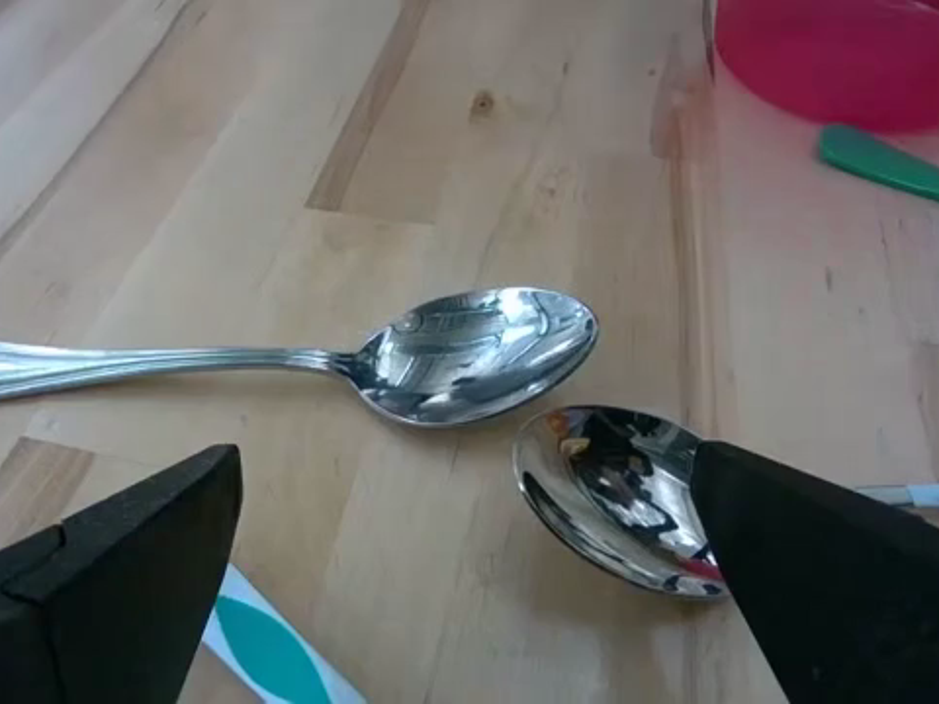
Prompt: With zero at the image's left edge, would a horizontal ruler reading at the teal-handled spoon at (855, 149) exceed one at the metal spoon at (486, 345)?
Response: yes

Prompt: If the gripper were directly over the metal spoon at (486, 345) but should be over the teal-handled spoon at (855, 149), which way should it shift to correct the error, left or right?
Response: right

